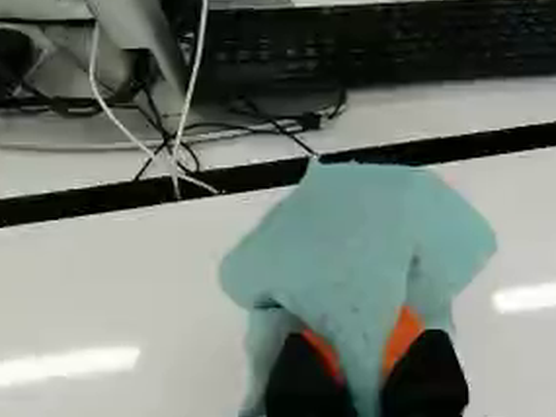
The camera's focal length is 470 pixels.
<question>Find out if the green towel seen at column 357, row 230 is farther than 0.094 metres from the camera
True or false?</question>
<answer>true</answer>
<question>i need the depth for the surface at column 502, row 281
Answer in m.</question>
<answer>0.347 metres</answer>
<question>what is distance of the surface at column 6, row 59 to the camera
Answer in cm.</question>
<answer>52.1 centimetres</answer>
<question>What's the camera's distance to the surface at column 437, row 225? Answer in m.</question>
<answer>0.152 metres</answer>
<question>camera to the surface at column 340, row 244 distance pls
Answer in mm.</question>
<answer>142 millimetres</answer>
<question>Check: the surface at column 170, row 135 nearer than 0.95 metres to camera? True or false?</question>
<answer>true</answer>
